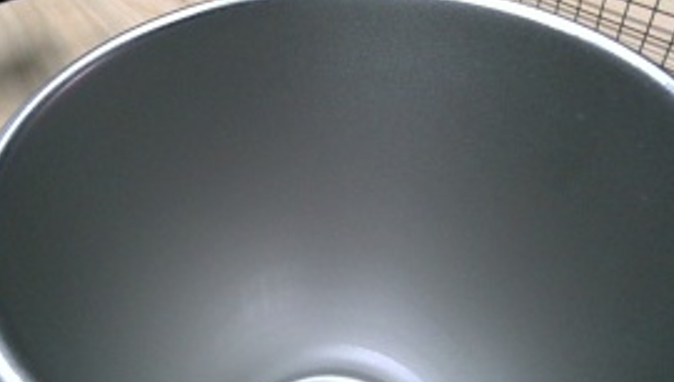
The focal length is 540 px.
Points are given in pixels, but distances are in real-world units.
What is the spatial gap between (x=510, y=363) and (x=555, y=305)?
1.4 centimetres

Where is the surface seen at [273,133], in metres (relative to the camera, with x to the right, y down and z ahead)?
(-0.013, -0.011, 0.105)

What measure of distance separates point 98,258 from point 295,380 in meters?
0.06

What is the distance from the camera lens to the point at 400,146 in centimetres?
10.5

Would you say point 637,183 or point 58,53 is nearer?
point 637,183

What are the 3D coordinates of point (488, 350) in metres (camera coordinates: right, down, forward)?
(0.028, 0.030, 0.105)

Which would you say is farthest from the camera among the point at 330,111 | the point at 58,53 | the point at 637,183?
the point at 58,53

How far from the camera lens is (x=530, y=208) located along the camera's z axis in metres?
0.10

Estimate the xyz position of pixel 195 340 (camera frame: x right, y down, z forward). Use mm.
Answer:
(-28, 29, 104)

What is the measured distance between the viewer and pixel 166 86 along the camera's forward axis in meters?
0.09

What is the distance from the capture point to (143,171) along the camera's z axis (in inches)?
3.62

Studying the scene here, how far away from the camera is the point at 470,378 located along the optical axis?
107 mm

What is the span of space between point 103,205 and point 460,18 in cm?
6.7

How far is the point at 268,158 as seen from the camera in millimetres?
107

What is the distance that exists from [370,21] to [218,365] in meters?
0.07

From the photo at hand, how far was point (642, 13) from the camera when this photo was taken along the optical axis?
35.4 cm

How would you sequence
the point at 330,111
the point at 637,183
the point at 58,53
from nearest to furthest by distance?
the point at 637,183 < the point at 330,111 < the point at 58,53

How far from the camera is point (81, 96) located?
8.1cm

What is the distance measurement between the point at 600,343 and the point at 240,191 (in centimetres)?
6.6

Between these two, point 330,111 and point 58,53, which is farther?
point 58,53

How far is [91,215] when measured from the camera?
83 mm

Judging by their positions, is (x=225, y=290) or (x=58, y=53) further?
(x=58, y=53)

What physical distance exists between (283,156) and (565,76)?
5.1 cm
